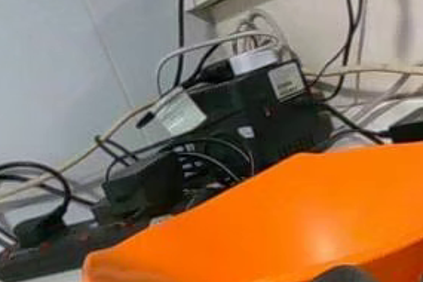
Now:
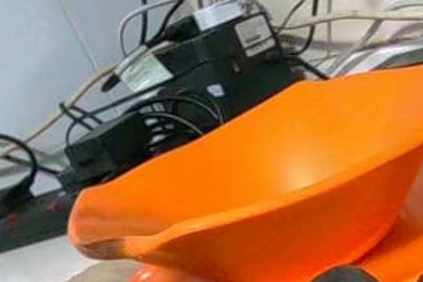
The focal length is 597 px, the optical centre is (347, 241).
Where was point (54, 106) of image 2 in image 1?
[89, 138]
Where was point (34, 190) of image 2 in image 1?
[67, 220]
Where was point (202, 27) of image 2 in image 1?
[237, 72]
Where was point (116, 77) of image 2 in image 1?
[151, 115]
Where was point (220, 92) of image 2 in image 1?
[251, 134]
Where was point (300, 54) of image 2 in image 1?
[329, 100]
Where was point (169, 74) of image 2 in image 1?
[203, 115]
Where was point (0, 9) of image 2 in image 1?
[46, 46]
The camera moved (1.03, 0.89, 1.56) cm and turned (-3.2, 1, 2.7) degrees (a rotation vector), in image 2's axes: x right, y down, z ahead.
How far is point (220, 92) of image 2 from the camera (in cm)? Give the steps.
Match in image 1: (251, 134)
Lens distortion: small
Without the rotation = (251, 134) rotated by (3.2, -1, -2.7) degrees = (233, 104)
Parallax in x = 233 − 220 = 13 px
Pixels from centre = 233 − 347 = -114 px
Depth = (focal length × move right − pixels from centre × move ahead) ÷ parallax = (597 × 1.03 − (-114) × 1.56) ÷ 13 = (614.91 − (-177.84)) ÷ 13 = 792.75 ÷ 13 = 61.0 cm
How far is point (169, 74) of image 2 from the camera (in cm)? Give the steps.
Match in image 1: (203, 115)
Lens distortion: small
Without the rotation = (203, 115) rotated by (3.2, -1, -2.7) degrees = (183, 86)
Parallax in x = 183 − 169 = 14 px
Pixels from centre = 183 − 347 = -164 px
Depth = (focal length × move right − pixels from centre × move ahead) ÷ parallax = (597 × 1.03 − (-164) × 1.56) ÷ 14 = (614.91 − (-255.84)) ÷ 14 = 870.75 ÷ 14 = 62.2 cm
